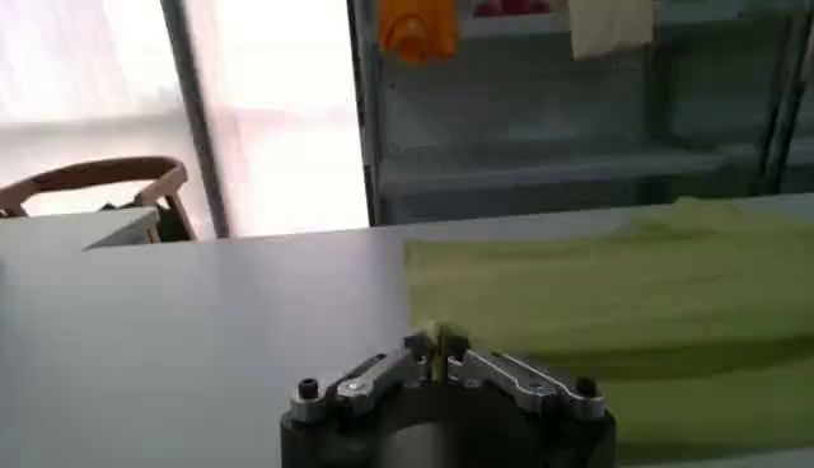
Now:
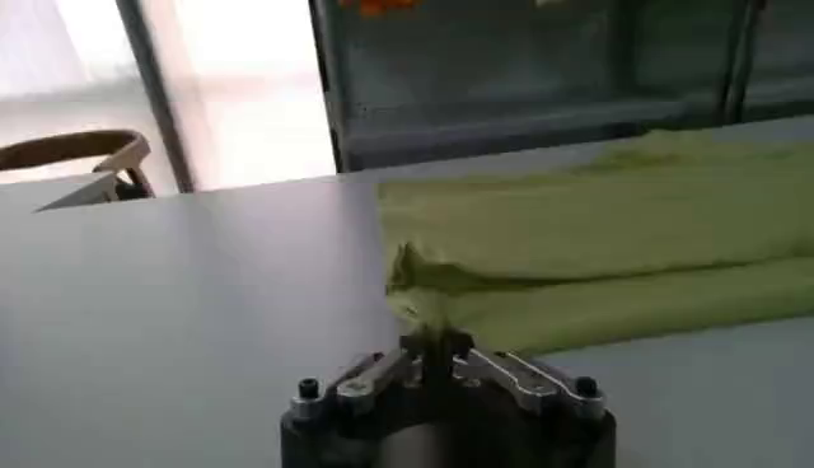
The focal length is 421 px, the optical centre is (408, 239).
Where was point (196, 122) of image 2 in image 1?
[233, 152]
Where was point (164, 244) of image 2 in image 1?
[201, 297]
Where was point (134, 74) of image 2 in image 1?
[179, 105]
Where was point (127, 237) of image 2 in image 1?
[165, 285]
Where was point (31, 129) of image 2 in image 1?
[81, 152]
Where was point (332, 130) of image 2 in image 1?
[366, 167]
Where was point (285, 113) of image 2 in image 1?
[318, 148]
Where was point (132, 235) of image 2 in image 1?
[170, 283]
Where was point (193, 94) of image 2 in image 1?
[233, 126]
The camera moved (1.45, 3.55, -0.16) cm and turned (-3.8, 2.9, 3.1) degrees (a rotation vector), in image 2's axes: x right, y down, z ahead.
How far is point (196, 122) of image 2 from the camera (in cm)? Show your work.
Match in image 1: (233, 152)
Lens distortion: small
Without the rotation = (233, 152) rotated by (3.8, -2.9, -3.1) degrees = (199, 131)
Shift in y = 131 − 122 = 9 px, too small to triangulate
Estimated depth ≈ 160.0 cm
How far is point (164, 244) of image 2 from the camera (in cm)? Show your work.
Match in image 1: (201, 297)
Lens distortion: small
Without the rotation = (201, 297) rotated by (3.8, -2.9, -3.1) degrees = (178, 282)
Shift in y = 282 − 244 = 38 px
Pixels from centre = 282 − 239 = 43 px
Depth = (focal length × move down − pixels from centre × move ahead) ÷ shift = (421 × 3.55 − 43 × (-0.16)) ÷ 38 = (1494.55 − (-6.88)) ÷ 38 = 1501.43 ÷ 38 = 39.5 cm
